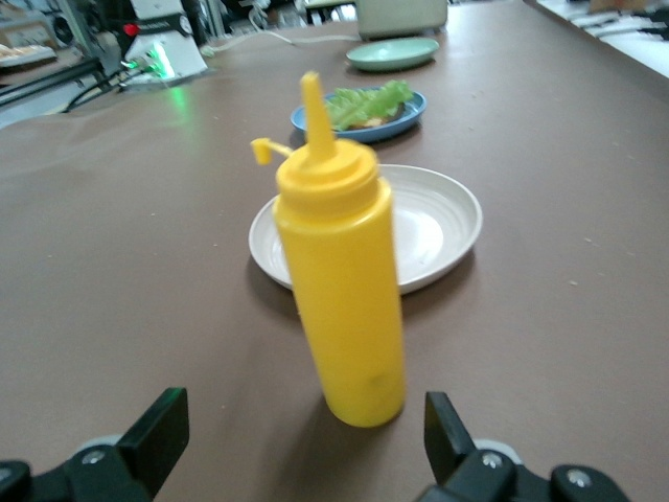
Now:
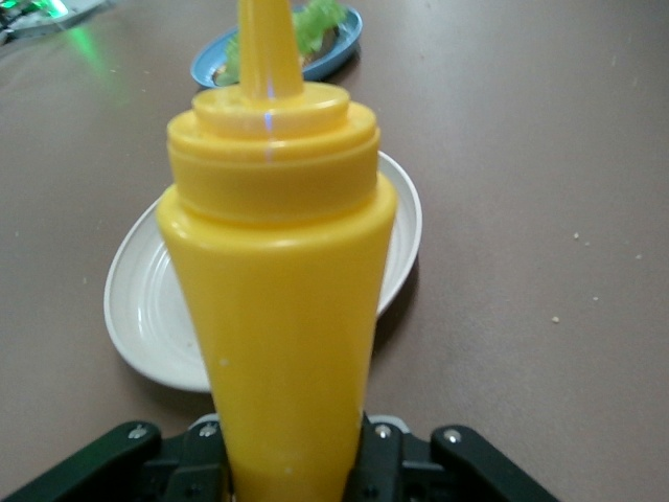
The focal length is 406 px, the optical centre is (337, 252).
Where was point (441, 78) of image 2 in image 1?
[486, 143]
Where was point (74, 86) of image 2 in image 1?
[185, 126]
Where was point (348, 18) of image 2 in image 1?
[414, 98]
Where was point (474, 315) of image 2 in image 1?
[517, 278]
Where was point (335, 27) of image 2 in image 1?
[403, 103]
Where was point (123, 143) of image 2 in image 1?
[235, 165]
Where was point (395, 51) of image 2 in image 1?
[448, 123]
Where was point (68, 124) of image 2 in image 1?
[186, 150]
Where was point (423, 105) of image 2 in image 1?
[473, 159]
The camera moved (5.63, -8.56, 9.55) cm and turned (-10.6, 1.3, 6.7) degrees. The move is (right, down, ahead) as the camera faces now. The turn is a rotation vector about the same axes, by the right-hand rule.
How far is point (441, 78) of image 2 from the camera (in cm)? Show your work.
In image 1: (486, 143)
Lens distortion: small
Corrected for the turn = (486, 143) rotated by (10.6, -1.3, -6.7) degrees = (467, 41)
Disparity in y = 41 - 78 = -37 px
Pixels from centre = 41 - 252 = -211 px
Depth = (focal length * move down - pixels from centre * move ahead) / disparity = (406 * (-8.56) - (-211) * 9.55) / (-37) = (-3475.36 - (-2015.05)) / (-37) = -1460.31 / (-37) = 39.5 cm
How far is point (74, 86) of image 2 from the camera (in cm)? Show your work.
In image 1: (185, 126)
Lens distortion: small
Corrected for the turn = (185, 126) rotated by (10.6, -1.3, -6.7) degrees = (143, 58)
Disparity in x = 143 - 74 = 69 px
Pixels from centre = 143 - 337 = -194 px
Depth = (focal length * move right - pixels from centre * move ahead) / disparity = (406 * 5.63 - (-194) * 9.55) / 69 = (2285.78 - (-1852.7)) / 69 = 4138.48 / 69 = 60.0 cm
